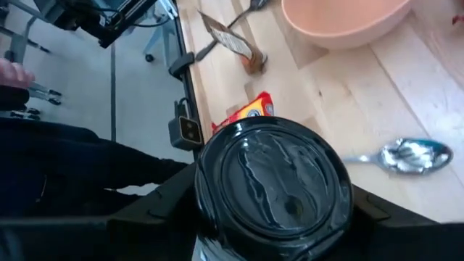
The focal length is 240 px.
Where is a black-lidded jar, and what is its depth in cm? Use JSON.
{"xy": [274, 191], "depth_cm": 6.0}
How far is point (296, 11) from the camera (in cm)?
30.6
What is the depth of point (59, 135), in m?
0.68
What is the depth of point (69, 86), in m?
2.85
